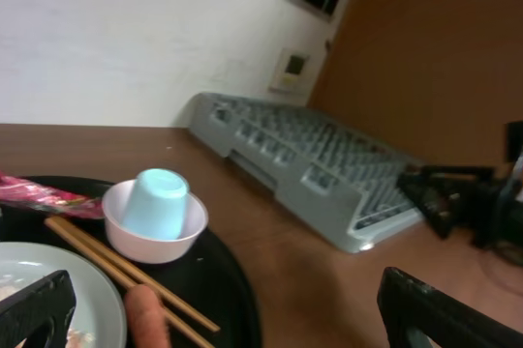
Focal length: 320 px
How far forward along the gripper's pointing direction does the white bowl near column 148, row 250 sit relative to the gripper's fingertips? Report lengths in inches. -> 7.6 inches.
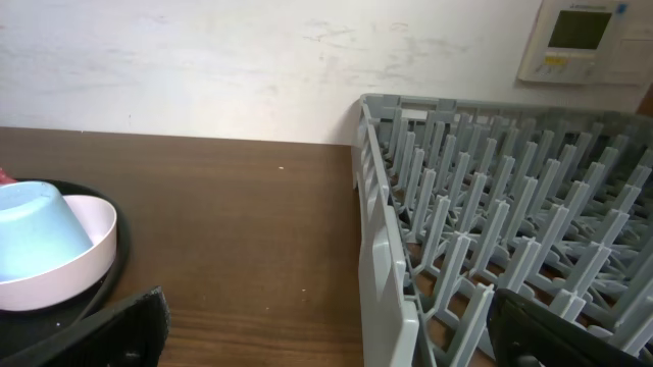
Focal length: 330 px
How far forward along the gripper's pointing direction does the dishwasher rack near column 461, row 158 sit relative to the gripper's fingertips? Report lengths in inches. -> 12.8 inches.
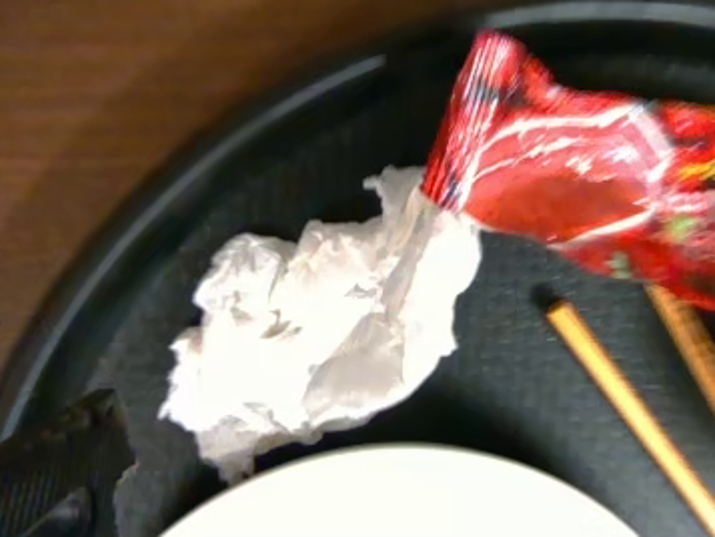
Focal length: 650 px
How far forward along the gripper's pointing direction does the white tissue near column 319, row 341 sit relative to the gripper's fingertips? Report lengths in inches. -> 2.6 inches.
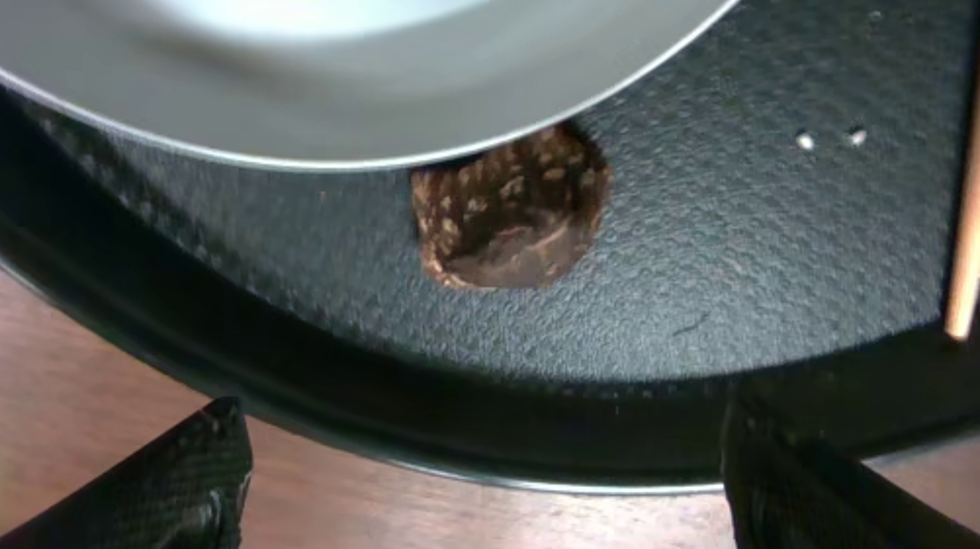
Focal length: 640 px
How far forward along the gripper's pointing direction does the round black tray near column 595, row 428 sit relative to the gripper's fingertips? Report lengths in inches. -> 2.1 inches.
